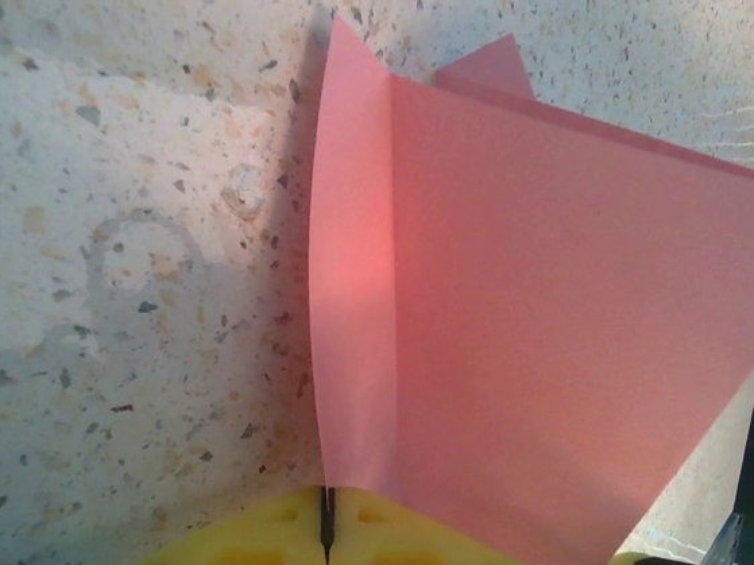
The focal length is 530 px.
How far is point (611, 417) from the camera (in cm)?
10.1
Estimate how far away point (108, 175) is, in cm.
7.0
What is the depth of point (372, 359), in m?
0.106
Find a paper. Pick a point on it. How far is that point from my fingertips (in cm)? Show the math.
Where the fingertips would meet: at (329, 515), depth ≈ 9.3 cm
Paper: at (533, 269), depth ≈ 9.9 cm
Ahead = object depth − fingertip depth = 9.9 − 9.3 = 0.6 cm
Right of the fingertips ≈ 3.9 cm
Down from the fingertips ≈ -4.4 cm
Total distance = √(ahead² + right² + down²) = √(0.6² + 3.9² + (-4.4)²) = 5.9 cm
